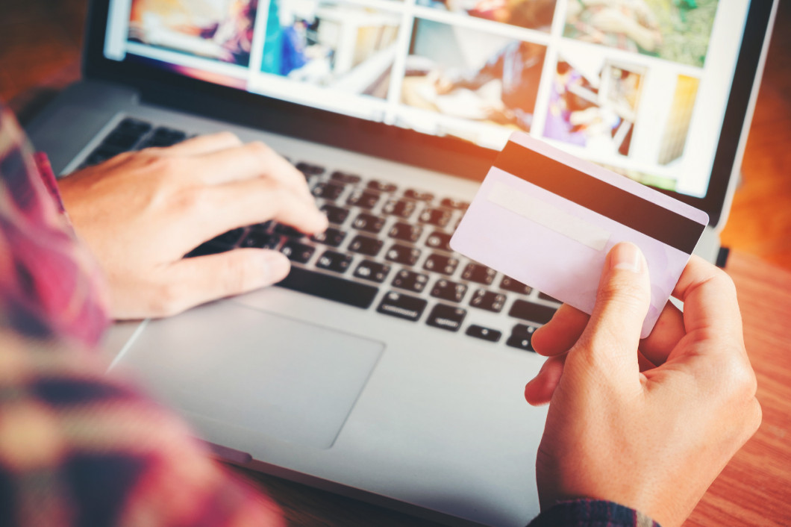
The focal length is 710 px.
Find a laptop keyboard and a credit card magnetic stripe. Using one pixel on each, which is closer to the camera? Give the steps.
Laptop keyboard: at (374, 248), depth ~ 35.9 cm
Credit card magnetic stripe: at (601, 196), depth ~ 27.8 cm
Depths: 27.8 < 35.9
Answer: credit card magnetic stripe
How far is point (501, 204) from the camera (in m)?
0.29
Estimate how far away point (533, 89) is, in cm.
38.1
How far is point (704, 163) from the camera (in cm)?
36.5
